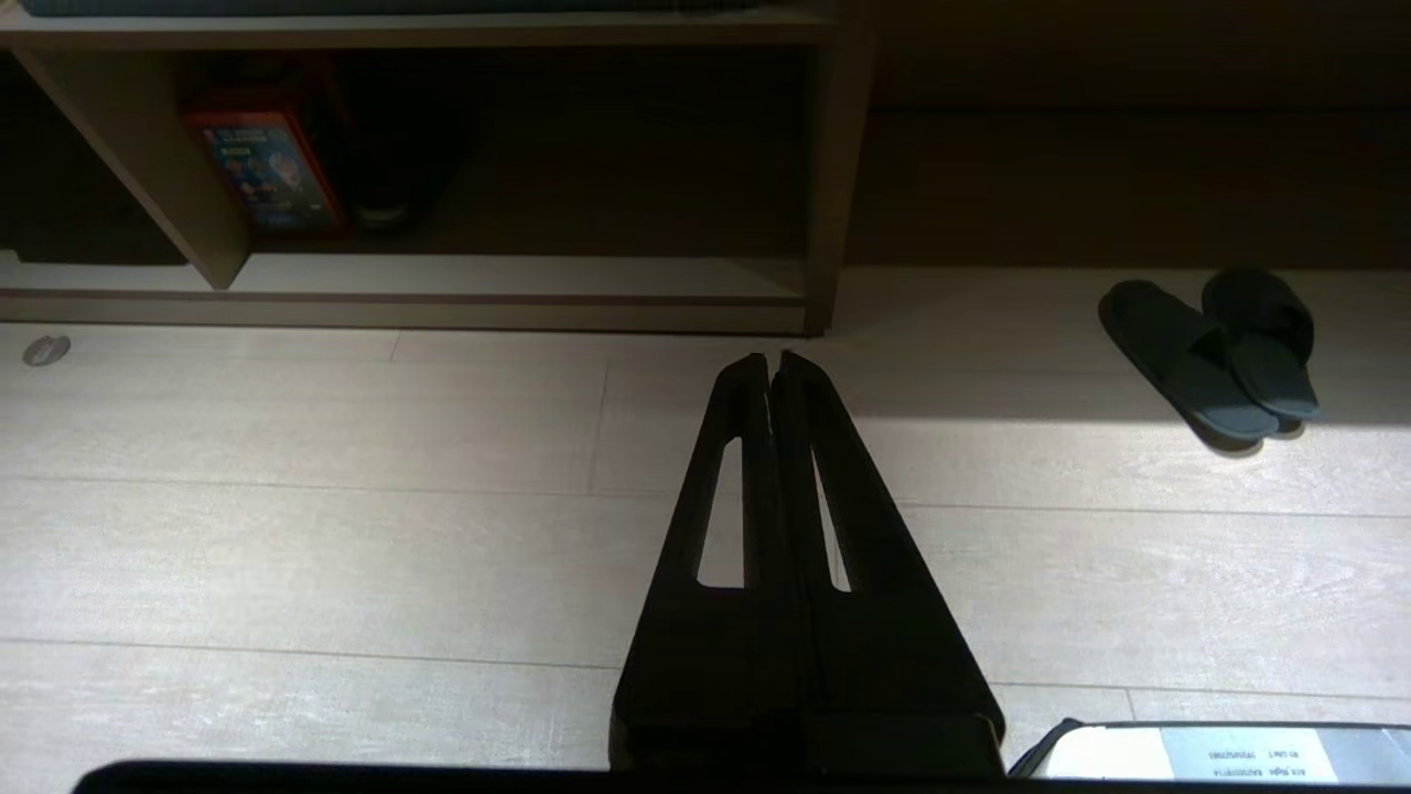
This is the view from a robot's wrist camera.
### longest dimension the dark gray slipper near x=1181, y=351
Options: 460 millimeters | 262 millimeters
262 millimeters

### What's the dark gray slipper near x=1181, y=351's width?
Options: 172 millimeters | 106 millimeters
106 millimeters

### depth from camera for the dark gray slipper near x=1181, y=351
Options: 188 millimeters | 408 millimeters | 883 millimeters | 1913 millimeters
883 millimeters

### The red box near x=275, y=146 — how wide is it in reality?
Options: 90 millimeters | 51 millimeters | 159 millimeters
159 millimeters

